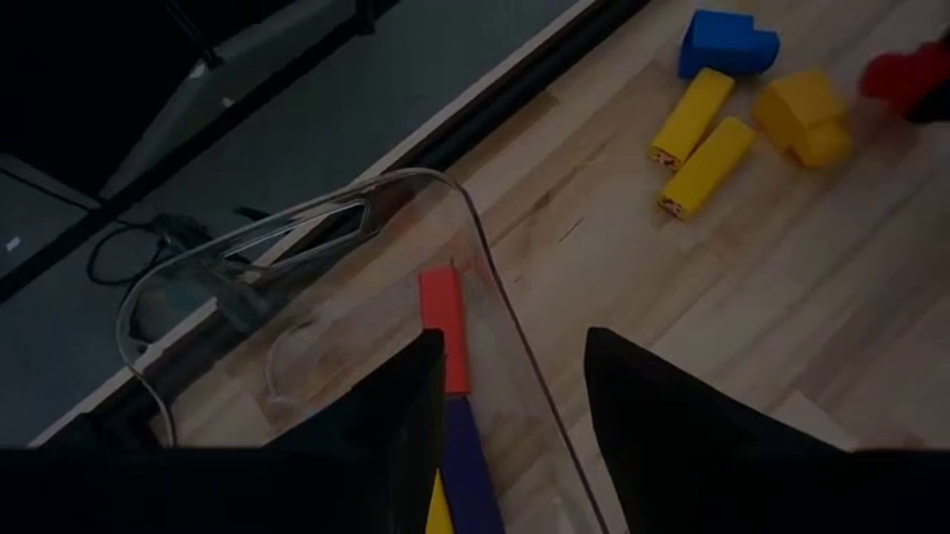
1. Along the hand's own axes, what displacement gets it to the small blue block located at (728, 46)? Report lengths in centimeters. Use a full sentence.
Go 15.4 centimeters to the right, 8.8 centimeters up and 25.0 centimeters forward.
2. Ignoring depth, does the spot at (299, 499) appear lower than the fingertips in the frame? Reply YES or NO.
YES.
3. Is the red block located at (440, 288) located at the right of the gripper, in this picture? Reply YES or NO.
NO.
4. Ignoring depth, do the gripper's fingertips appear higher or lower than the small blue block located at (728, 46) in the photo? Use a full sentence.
The gripper's fingertips are lower in the photo.
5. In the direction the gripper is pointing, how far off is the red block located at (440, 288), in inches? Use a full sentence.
Depth-wise, along the approach, the red block located at (440, 288) lies in front of the fingers by 7.0 inches.
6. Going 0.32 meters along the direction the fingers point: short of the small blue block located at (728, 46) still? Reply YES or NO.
NO.
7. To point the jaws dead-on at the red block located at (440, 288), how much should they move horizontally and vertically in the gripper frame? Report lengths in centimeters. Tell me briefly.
You'd move 3.4 centimeters to the left and 5.5 centimeters down.
